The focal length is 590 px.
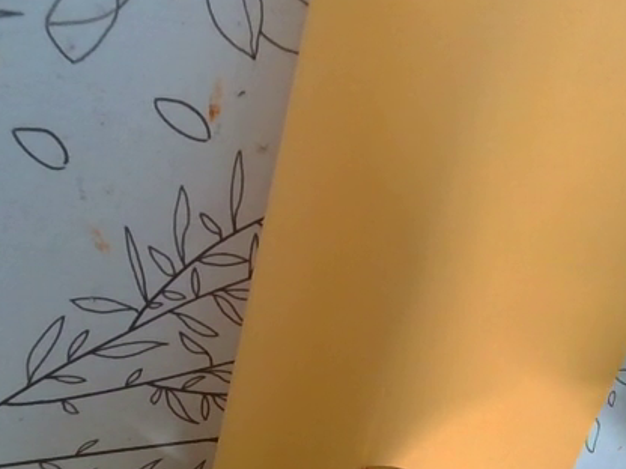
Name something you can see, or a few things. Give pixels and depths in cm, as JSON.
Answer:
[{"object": "sheet", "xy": [489, 188], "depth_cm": 8.7}]

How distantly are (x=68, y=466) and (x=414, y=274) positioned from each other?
54mm

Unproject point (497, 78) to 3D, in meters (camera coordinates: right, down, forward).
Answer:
(0.024, -0.020, 0.081)

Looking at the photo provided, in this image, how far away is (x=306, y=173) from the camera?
73 mm

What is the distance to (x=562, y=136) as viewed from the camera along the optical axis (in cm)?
9.2

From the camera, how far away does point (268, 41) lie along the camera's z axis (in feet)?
0.226

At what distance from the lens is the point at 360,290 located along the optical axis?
8.0cm

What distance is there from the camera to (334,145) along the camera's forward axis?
0.239 feet

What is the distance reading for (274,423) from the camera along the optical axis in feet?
0.263

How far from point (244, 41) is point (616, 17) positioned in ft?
0.182

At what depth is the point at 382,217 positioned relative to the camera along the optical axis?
78 mm

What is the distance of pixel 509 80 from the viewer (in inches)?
3.26

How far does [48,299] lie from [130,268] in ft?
0.033

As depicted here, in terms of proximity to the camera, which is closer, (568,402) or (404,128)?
(404,128)

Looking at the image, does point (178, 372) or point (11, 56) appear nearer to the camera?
point (11, 56)

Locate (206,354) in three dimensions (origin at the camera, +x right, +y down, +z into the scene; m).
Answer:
(-0.014, 0.016, 0.079)

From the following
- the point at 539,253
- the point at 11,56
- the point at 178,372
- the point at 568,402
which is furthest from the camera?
the point at 568,402

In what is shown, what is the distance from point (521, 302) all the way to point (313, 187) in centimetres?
4.7
